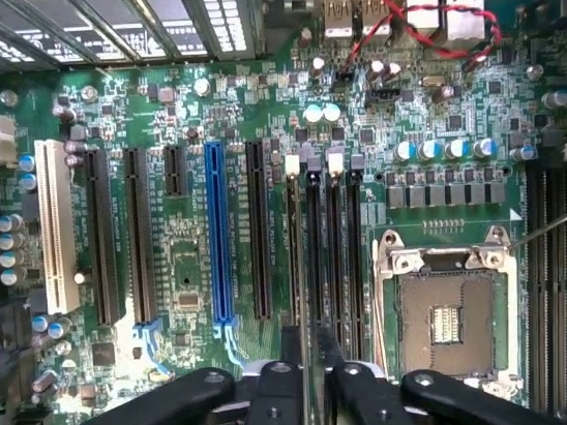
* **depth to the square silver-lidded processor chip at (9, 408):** No square silver-lidded processor chip visible.
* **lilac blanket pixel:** No lilac blanket in view.
* **pixel of the bare CPU socket:** (448, 311)
